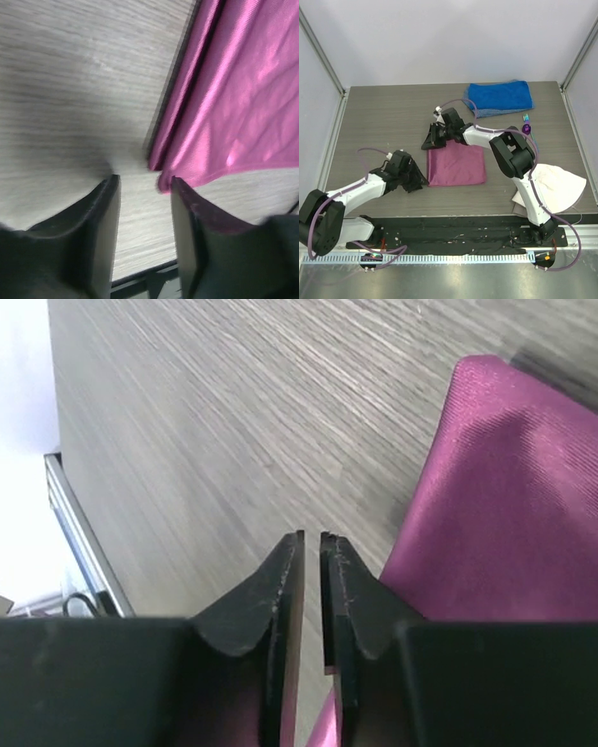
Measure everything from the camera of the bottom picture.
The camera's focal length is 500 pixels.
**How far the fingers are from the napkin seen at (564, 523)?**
7.0 centimeters

